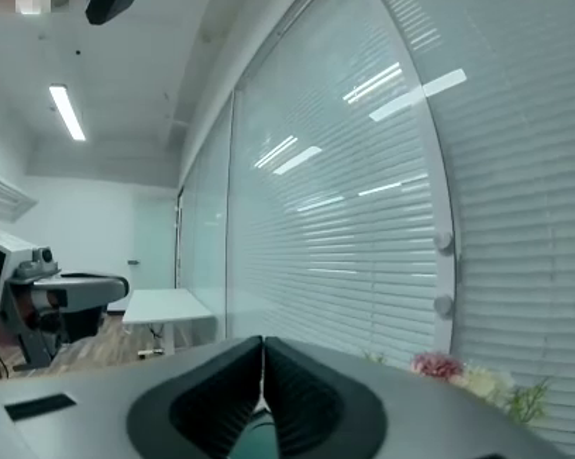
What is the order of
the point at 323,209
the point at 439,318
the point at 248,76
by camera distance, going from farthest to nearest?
1. the point at 248,76
2. the point at 323,209
3. the point at 439,318

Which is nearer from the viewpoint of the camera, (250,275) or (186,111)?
(250,275)

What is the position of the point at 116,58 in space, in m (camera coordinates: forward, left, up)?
(1.645, 1.973, 2.070)

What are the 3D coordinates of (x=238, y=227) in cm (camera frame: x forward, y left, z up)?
(109.6, 25.5, 1.1)

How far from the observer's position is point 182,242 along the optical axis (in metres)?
2.840

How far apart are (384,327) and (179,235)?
10.972 ft

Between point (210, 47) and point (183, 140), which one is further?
point (183, 140)

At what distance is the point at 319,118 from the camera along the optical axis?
0.640 meters

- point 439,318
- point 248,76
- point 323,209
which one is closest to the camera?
point 439,318

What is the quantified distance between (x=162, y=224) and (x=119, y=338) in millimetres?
2118

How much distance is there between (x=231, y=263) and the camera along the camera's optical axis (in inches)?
45.06

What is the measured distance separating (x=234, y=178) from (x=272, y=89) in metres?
0.528

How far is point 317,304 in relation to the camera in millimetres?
598

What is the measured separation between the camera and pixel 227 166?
1.315m

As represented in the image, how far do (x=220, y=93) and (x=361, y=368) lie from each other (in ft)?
6.991

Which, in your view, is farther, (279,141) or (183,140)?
(183,140)

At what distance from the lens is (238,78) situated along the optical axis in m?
1.270

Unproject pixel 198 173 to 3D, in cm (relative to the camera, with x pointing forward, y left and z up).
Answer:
(220.1, 98.9, 62.7)

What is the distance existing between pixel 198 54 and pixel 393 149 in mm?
2805

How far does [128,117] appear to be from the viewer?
2662 mm

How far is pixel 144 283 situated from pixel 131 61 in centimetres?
343.6

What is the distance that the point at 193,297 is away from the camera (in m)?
1.834

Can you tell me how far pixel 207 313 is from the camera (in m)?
1.357
